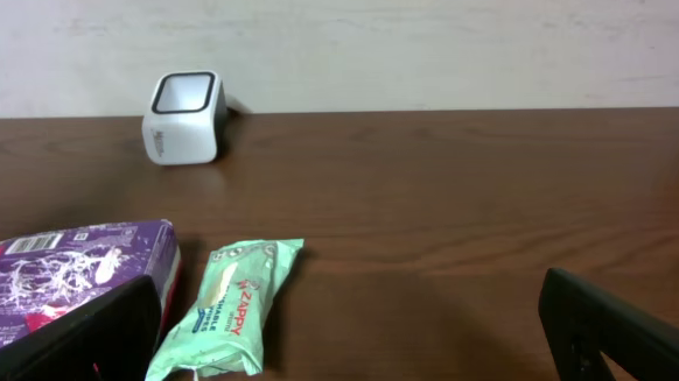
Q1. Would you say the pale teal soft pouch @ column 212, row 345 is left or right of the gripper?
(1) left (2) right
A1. (1)

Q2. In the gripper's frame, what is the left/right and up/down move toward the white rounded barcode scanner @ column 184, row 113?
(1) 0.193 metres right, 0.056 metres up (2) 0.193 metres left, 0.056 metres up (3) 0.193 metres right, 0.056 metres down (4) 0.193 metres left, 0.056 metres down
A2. (4)

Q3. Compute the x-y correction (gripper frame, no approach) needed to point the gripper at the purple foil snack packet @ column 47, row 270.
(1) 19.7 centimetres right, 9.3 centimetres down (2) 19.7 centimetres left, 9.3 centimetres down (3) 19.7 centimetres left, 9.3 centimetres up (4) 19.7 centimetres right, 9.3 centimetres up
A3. (2)

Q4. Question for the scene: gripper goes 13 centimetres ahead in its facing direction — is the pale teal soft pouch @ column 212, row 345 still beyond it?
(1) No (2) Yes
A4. (1)

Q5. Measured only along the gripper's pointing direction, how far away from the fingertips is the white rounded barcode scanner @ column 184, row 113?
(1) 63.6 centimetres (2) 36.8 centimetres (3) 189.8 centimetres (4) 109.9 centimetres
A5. (2)

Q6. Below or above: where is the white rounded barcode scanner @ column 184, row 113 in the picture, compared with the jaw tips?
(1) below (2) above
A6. (2)

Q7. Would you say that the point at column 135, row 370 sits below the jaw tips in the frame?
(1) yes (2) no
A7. (1)

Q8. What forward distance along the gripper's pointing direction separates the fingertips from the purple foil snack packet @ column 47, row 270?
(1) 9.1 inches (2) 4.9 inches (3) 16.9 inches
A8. (2)

